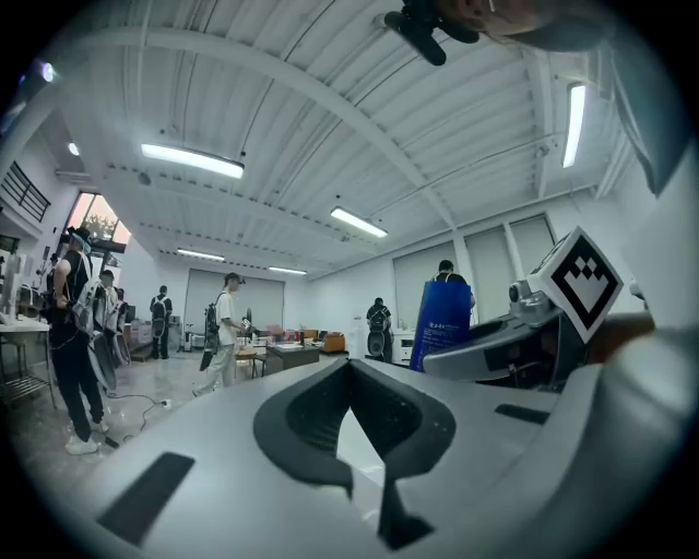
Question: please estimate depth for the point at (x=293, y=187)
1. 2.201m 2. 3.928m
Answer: 1. 2.201m

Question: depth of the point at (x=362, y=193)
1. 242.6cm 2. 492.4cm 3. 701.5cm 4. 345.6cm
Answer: 1. 242.6cm

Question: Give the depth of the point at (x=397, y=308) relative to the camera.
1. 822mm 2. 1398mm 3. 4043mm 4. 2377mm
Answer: 3. 4043mm

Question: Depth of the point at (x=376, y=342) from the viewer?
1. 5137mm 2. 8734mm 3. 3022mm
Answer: 3. 3022mm

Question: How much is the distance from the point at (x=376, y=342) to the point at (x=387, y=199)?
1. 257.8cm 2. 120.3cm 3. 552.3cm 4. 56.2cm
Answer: 1. 257.8cm

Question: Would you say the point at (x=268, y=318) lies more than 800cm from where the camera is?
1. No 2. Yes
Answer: 1. No

